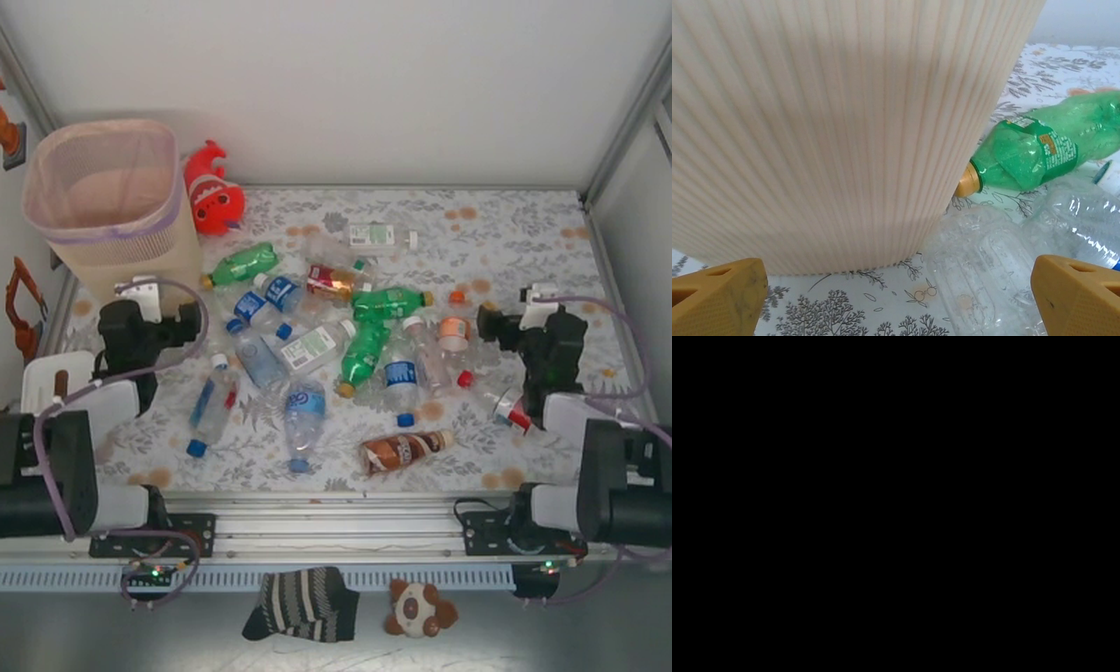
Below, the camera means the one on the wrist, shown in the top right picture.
Relative to the camera, the yellow-capped green bottle at pixel (1036, 147) sits at a depth of 20.4 centimetres.
Going straight from the spot at (884, 152) to the spot at (1016, 49) covers 5.4 centimetres.
The depth of the spot at (1060, 306) is 7.9 centimetres.
The spot at (729, 230) appears at a camera distance of 12.8 centimetres.
The vector from the spot at (729, 230) to the yellow-capped green bottle at pixel (1036, 147) has a length of 20.4 centimetres.
